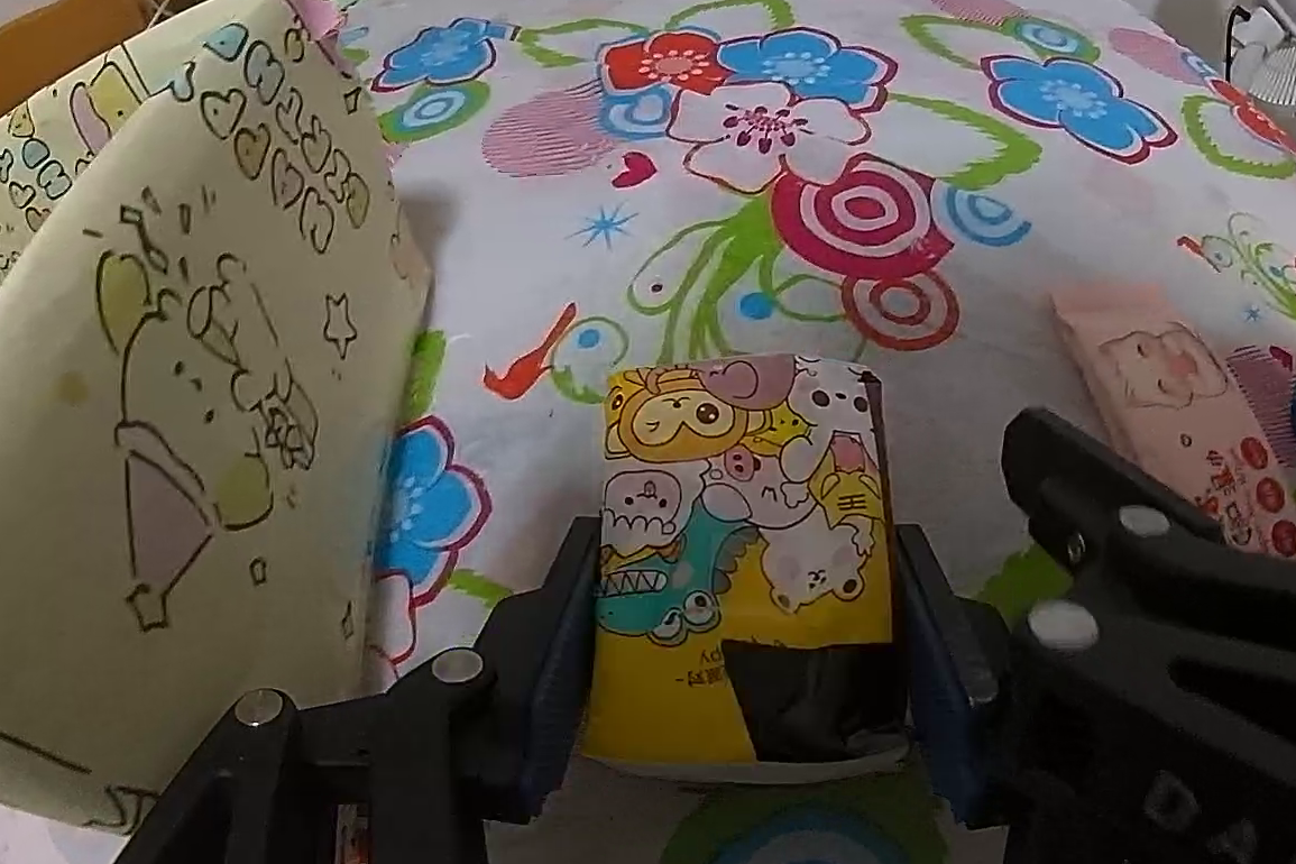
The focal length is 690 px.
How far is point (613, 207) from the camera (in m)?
0.20
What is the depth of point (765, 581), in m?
0.10
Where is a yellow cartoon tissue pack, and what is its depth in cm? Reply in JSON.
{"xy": [748, 655], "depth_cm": 9.1}
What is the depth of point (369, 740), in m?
0.07
